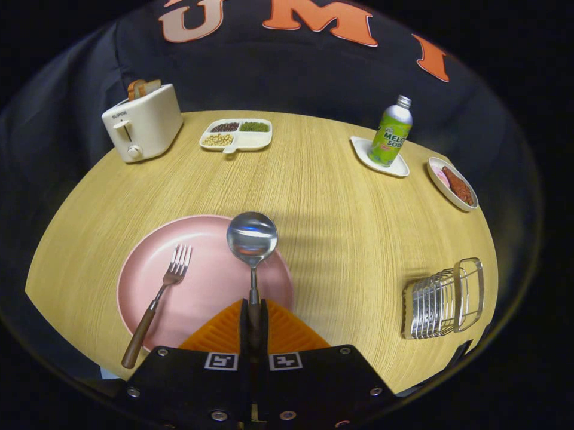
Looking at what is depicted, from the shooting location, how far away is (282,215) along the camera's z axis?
289 mm

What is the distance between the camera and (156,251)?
210 millimetres

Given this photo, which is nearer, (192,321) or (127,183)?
(192,321)

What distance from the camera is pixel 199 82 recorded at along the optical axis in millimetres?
532

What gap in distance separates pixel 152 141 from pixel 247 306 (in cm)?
40.8

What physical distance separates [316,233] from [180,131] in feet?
1.585

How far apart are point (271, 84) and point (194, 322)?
2.489 ft

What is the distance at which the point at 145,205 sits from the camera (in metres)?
0.271

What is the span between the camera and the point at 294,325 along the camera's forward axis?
101mm

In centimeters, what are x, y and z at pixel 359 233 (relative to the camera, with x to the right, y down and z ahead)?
(11.1, 3.1, 28.2)

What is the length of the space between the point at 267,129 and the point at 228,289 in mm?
408

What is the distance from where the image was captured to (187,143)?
15.87 inches

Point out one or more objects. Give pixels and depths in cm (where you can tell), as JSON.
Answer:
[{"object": "divided snack dish", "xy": [237, 135], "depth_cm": 40.4}, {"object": "green soda bottle", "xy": [391, 132], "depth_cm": 32.3}, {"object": "wire cutlery holder", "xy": [442, 301]}, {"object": "round wooden table", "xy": [333, 203], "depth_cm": 31.7}, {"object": "fork", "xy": [144, 327], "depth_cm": 12.0}, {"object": "cream toaster", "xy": [143, 122], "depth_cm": 26.8}]

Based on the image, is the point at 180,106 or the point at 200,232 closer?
the point at 200,232

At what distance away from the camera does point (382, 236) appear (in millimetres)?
283

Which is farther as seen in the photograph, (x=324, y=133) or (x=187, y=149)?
(x=324, y=133)

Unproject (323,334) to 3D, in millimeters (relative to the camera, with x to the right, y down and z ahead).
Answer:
(50, 157, 186)

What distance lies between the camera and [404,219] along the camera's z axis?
311mm
